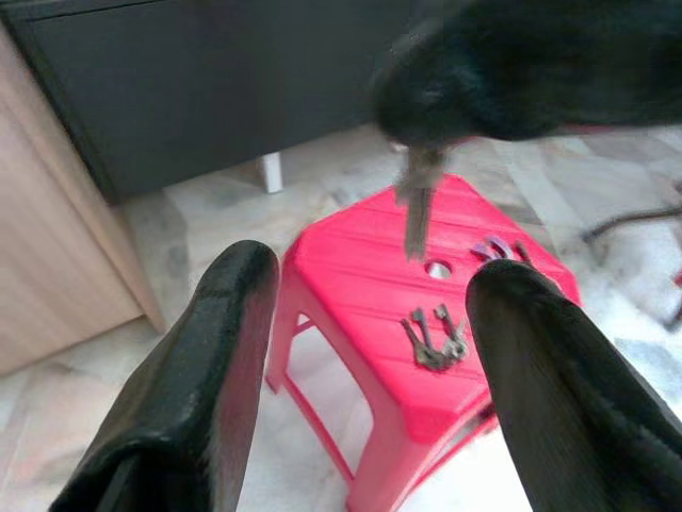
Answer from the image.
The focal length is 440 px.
**Distance of the spot at (257, 174) from the lens?**
93.2 cm

**Which is the more faraway one, the spot at (563, 211) or the spot at (13, 118)?**
the spot at (563, 211)

**Find the real distance, not the image one, between the spot at (563, 211) and the spot at (257, 174).**
78.7 cm

**what is distance of the spot at (306, 479) to the camera**
61.6 cm

**Quick one: the spot at (53, 220) or the spot at (11, 396), which is farther out from the camera?**
the spot at (11, 396)

**How far off is the spot at (312, 400) from whoever took this picture?**
67.9 cm

**What's the as-the-crow-flies distance from the spot at (306, 479) to the spot at (11, 396)?**
46.2 cm

